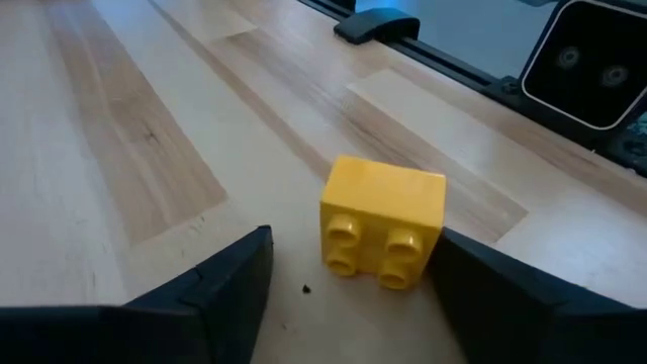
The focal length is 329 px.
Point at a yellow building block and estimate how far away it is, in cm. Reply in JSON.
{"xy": [384, 218], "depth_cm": 8.2}
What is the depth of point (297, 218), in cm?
12.2
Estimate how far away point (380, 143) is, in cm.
15.0
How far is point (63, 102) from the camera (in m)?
0.178
